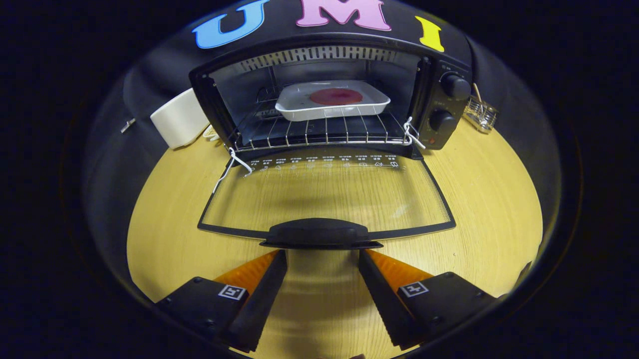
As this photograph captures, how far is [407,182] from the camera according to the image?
19.9 cm

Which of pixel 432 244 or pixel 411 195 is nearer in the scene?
pixel 432 244

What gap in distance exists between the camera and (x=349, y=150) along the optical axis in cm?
23.8

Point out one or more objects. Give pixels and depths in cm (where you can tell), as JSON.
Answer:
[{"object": "white tray", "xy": [332, 102]}, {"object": "wooden desk", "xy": [489, 199]}, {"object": "white box", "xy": [179, 118]}, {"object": "toaster oven door", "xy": [326, 192], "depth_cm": 19.9}]

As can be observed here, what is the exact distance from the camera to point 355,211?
0.180 metres

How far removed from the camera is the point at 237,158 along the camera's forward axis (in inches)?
8.64

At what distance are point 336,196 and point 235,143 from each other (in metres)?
0.167

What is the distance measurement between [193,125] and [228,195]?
1.045 feet

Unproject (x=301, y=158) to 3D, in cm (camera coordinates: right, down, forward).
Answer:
(-3.4, -4.7, 23.8)

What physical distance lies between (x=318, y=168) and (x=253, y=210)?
108 millimetres

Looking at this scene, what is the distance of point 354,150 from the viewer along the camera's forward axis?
23.7cm

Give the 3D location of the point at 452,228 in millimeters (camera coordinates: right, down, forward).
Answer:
(161, 61, 152)

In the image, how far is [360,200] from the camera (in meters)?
0.187

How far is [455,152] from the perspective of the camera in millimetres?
231

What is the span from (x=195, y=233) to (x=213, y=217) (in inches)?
1.80

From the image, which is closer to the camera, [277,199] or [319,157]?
[277,199]

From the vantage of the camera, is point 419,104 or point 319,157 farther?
point 319,157

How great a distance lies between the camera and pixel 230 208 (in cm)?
19.9
